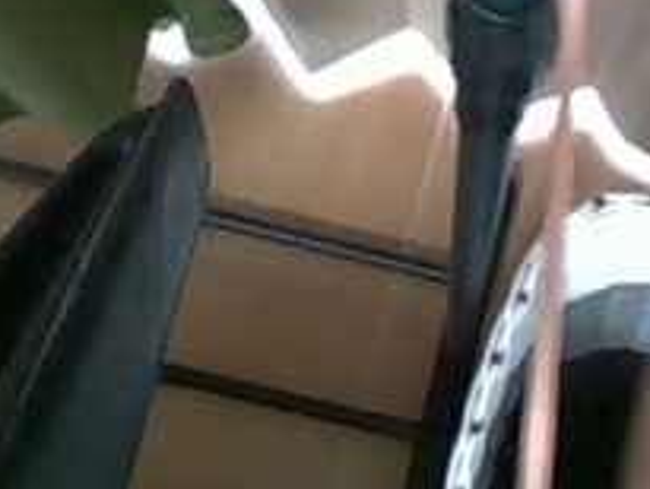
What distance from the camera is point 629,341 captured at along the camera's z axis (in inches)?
34.36

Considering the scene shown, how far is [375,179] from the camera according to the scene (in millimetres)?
1059

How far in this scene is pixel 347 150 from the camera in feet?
3.492

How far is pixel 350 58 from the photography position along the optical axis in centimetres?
106.6

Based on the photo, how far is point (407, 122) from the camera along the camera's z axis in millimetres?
1065

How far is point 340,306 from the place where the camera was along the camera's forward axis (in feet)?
3.427

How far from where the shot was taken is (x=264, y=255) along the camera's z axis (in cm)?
105.7

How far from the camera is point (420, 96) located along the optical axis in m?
1.068

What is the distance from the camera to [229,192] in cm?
107.4

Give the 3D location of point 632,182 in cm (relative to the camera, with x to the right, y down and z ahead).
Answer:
(31.7, -6.4, 103.5)
